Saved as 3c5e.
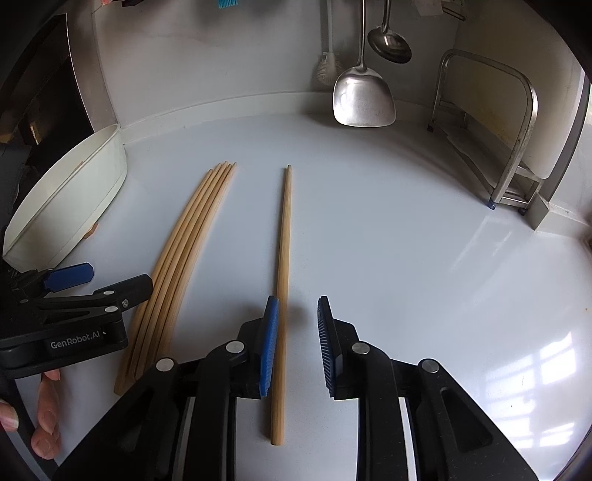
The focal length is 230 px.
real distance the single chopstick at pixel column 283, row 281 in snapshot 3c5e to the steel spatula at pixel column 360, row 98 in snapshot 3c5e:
27.9 cm
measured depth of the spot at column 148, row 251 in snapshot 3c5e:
17.5 cm
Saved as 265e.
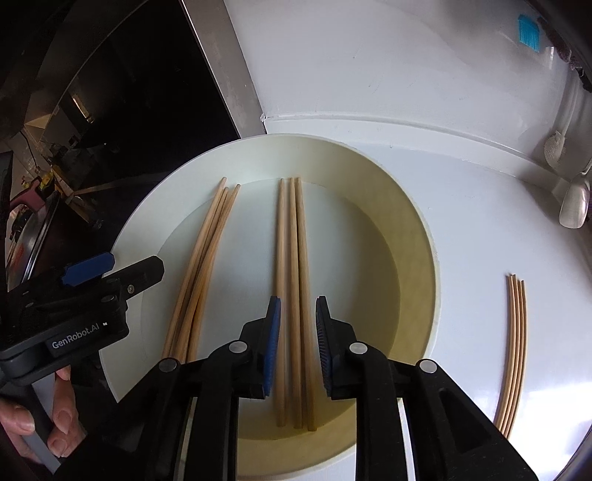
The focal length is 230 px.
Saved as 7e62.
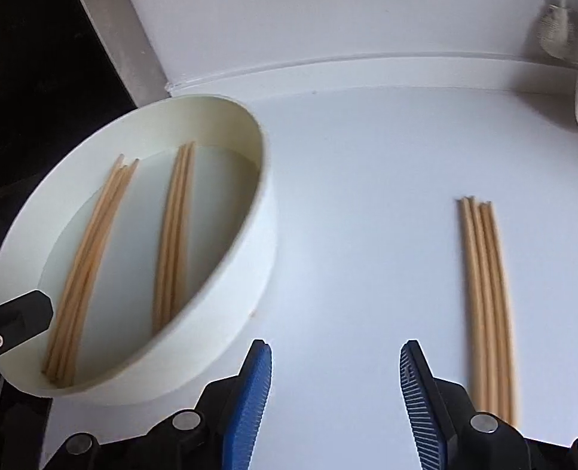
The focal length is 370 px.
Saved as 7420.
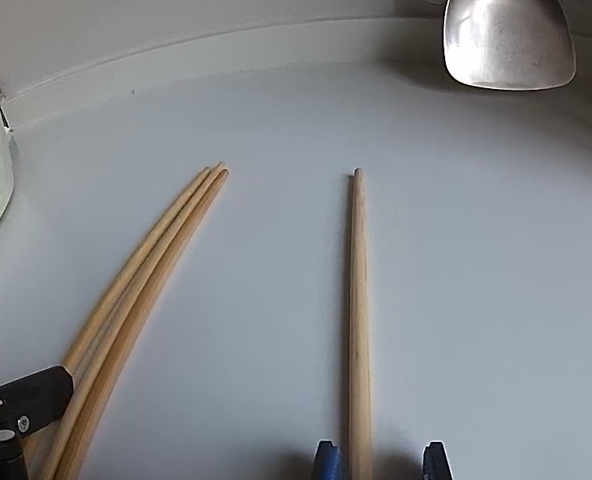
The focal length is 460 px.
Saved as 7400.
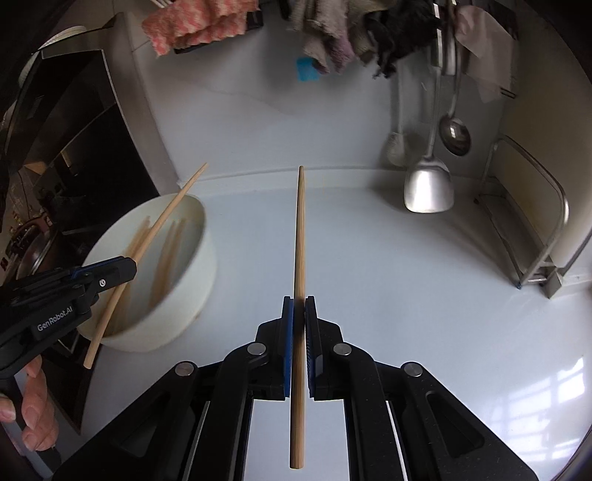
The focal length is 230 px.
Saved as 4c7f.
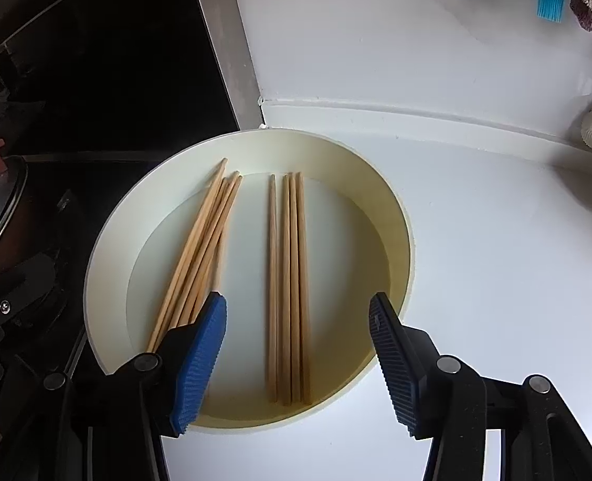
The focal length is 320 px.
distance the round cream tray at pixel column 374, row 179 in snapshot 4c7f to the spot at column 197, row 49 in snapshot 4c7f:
23.5 cm
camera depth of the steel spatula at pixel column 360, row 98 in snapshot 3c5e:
26.1 cm
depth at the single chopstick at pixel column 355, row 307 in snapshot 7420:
16.6 cm
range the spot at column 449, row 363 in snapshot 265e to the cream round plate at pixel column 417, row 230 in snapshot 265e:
12.7 cm
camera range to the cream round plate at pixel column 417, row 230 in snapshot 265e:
13.8 cm
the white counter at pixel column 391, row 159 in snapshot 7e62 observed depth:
32.7 cm
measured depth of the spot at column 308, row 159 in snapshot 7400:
41.8 cm
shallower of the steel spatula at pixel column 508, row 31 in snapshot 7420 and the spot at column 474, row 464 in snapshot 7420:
the spot at column 474, row 464 in snapshot 7420
